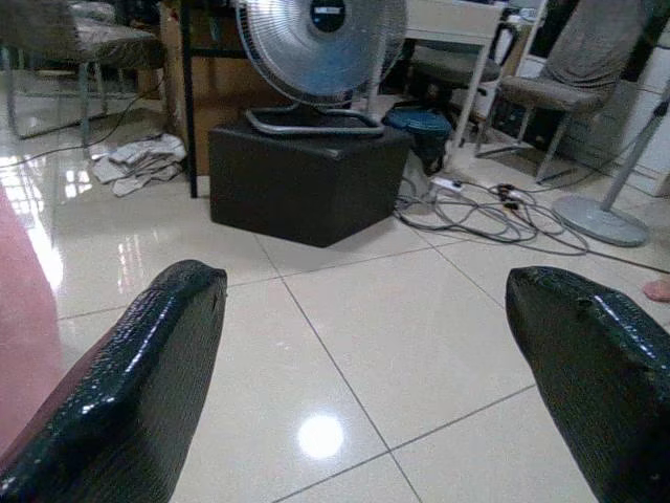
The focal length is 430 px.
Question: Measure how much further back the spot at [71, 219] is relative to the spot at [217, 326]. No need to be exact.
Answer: about 107 centimetres

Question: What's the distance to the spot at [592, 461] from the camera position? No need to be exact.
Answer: about 7 centimetres

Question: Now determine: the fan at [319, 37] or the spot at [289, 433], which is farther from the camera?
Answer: the fan at [319, 37]

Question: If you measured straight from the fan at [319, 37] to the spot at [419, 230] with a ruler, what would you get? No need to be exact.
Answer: about 64 centimetres

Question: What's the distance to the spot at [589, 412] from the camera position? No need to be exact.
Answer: about 7 centimetres

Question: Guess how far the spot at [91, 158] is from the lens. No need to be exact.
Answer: about 147 centimetres

